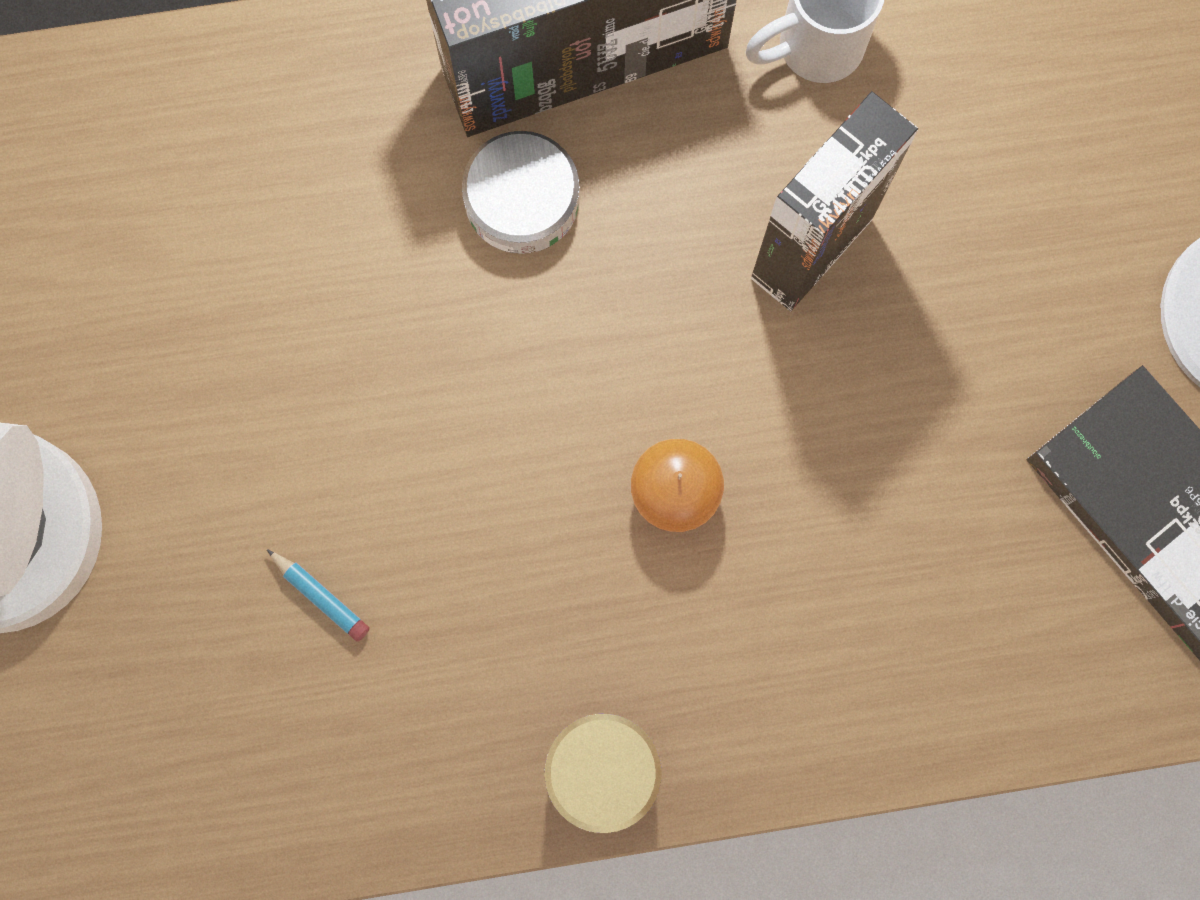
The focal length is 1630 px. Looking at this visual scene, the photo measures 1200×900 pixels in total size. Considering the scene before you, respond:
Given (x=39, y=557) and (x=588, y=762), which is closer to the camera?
(x=588, y=762)

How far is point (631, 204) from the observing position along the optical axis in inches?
47.82

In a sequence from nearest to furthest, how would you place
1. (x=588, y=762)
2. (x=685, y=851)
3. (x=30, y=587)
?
(x=588, y=762) → (x=30, y=587) → (x=685, y=851)

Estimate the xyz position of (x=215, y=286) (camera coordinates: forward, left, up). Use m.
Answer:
(1.202, 0.283, 0.120)

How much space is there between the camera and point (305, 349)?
46.97 inches

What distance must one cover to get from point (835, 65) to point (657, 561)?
0.388 meters

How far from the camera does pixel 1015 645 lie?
1.154 metres

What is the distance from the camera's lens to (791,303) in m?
1.182

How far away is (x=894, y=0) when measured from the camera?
4.087ft

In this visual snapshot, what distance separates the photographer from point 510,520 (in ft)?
3.838

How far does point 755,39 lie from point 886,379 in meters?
0.262

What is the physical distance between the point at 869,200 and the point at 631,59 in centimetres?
21.8

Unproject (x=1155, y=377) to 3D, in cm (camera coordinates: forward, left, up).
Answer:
(119.1, -40.5, 5.3)

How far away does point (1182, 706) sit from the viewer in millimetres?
1146

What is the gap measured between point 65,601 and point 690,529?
44.1 centimetres

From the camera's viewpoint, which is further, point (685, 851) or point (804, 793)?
point (685, 851)

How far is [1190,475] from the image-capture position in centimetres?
114.8
